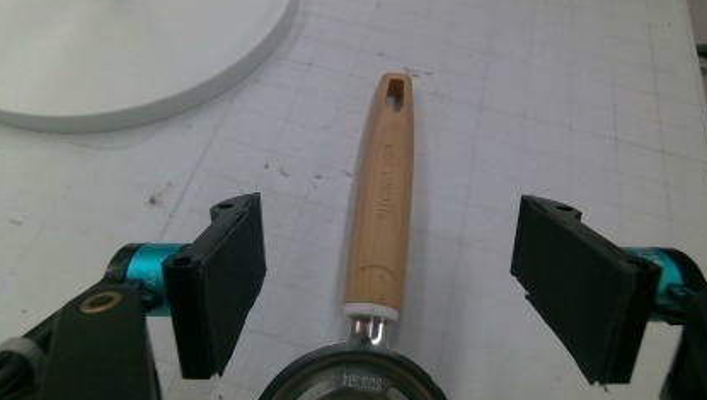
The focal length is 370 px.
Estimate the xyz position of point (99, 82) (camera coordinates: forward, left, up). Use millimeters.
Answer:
(180, 125, 58)

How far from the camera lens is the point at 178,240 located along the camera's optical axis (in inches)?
6.25

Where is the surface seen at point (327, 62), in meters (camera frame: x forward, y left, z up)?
(0.206, 0.014, 0.077)

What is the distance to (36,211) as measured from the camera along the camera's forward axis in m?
0.161

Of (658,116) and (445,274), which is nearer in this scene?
(445,274)

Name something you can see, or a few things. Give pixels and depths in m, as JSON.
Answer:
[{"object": "handle", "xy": [380, 200], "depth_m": 0.150}]

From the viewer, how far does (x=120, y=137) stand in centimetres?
18.0

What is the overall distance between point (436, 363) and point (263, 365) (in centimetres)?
6.7

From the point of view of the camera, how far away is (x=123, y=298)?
6.6 cm

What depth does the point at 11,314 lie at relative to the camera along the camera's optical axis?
0.469 feet

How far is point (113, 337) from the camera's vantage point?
5.6 cm

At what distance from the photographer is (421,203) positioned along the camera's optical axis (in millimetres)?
172

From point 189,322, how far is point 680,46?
302 mm

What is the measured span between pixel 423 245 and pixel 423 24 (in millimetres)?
140

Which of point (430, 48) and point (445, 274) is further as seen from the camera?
point (430, 48)

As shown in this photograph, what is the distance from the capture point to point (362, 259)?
0.459ft

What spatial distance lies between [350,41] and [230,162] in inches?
3.95

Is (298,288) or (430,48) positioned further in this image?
(430,48)
